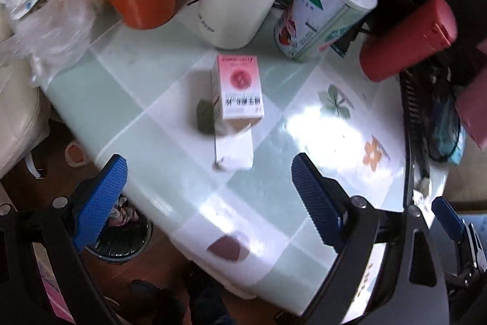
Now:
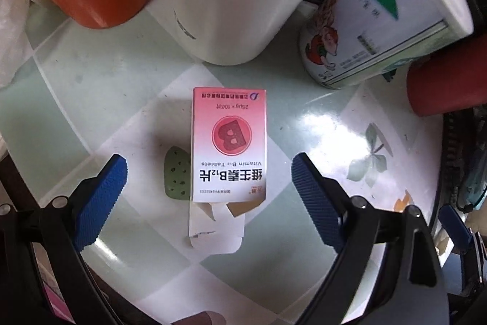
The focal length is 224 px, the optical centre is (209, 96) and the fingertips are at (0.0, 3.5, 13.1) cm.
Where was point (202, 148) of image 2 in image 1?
[225, 87]
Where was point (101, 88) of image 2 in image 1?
[150, 67]
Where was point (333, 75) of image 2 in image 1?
[297, 51]
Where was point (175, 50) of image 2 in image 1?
[197, 42]
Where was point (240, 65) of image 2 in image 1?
[239, 49]
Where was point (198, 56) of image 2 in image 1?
[213, 44]
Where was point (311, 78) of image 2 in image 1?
[285, 56]
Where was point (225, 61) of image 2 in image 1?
[230, 46]
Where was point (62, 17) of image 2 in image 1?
[111, 22]
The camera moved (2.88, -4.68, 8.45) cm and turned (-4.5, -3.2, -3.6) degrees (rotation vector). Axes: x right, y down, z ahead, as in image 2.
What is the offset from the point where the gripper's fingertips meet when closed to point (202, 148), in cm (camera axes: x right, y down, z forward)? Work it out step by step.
Same point in image 1: (225, 87)
Lens distortion: small
With the camera's turn undone = (225, 87) rotated by (4.5, 3.2, 3.6) degrees = (239, 71)
Disparity in y = 71 − 148 = -77 px
Pixels from centre = 71 − 96 = -25 px
Depth = (focal length × move down − pixels from centre × move ahead) / disparity = (224 × (-4.68) − (-25) × 8.45) / (-77) = (-1048.32 − (-211.25)) / (-77) = -837.07 / (-77) = 10.9 cm
Right of the camera = (x − centre x) × depth / focal length = (202 − 209) × 10.9 / 224 = -0.3 cm
Down from the camera = (y − centre y) × depth / focal length = (148 − 96) × 10.9 / 224 = 2.5 cm
From the fingertips = (right, down, depth) − fingertips = (-0.3, 2.5, 10.9) − (0.0, 3.5, 13.1) = (-0.3, -1.0, -2.2) cm
If I closed now, would that point be between the fingertips? maybe
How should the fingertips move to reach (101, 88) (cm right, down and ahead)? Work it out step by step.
Same point in image 1: (150, 67)
Lens distortion: too large to triangulate
Depth ≈ 14.4 cm
Right of the camera ≈ -7.5 cm
Down from the camera ≈ -0.5 cm
From the fingertips = (right, down, depth) − fingertips = (-7.5, -0.5, 14.4) − (0.0, 3.5, 13.1) = (-7.5, -4.0, 1.3) cm
If I closed now, would that point be between the fingertips? no
